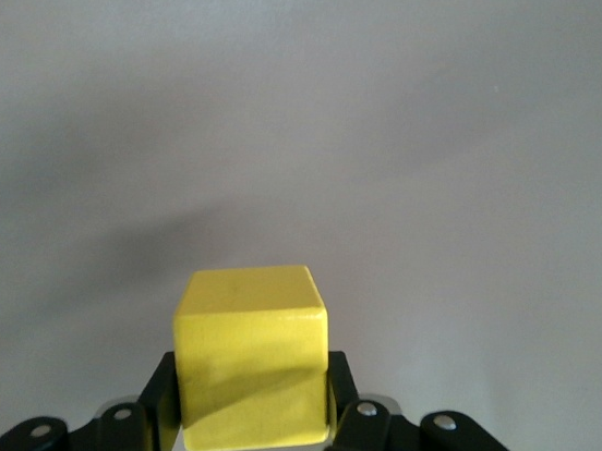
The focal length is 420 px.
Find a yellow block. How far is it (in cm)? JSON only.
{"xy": [250, 325], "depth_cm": 13.0}
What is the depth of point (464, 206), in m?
0.39
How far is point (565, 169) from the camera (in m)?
0.39
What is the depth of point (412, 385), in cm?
47.0
